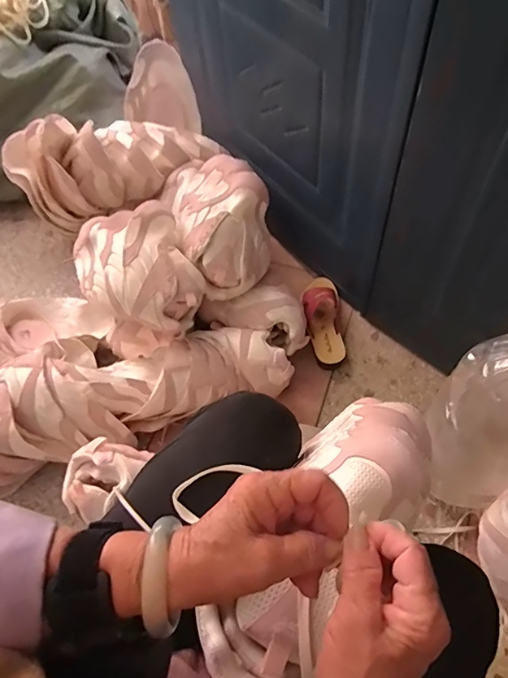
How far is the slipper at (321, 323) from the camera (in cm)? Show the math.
Opposite edges: (317, 277), (330, 368)
True span parallel to the image plane ≈ 20.3 cm
Span in pixels = √((330 - 317)² + (368 - 277)²) = 92 px
Focal length ≈ 460 px
Depth = focal length · true span / span in pixels = 460 · 20.3 / 92 = 101.5 cm
